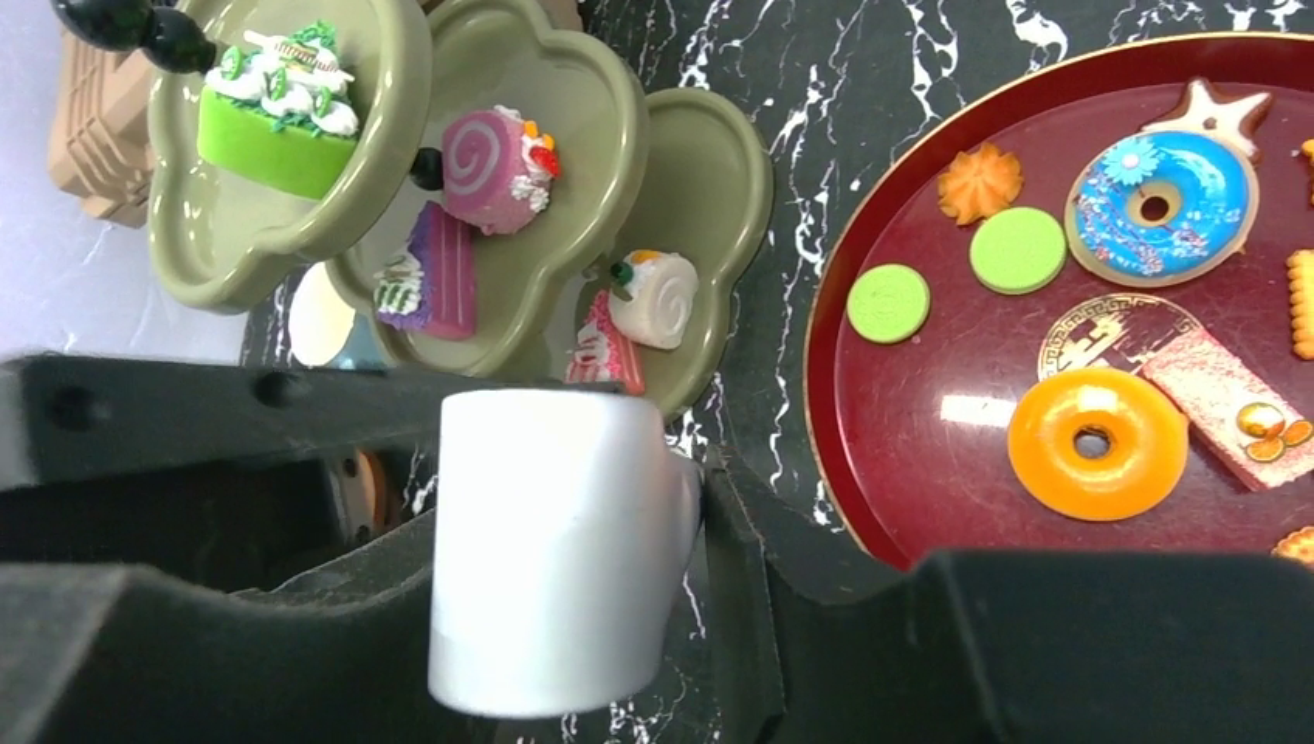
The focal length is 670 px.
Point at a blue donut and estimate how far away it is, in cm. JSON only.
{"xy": [1147, 248], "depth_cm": 29.2}
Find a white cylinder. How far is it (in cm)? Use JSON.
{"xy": [567, 492], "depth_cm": 7.8}
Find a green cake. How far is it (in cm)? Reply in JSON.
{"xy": [281, 124], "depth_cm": 22.5}
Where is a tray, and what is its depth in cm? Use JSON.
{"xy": [910, 402], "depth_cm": 36.6}
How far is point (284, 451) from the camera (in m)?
0.13
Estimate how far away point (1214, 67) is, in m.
0.31
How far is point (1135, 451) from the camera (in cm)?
28.5
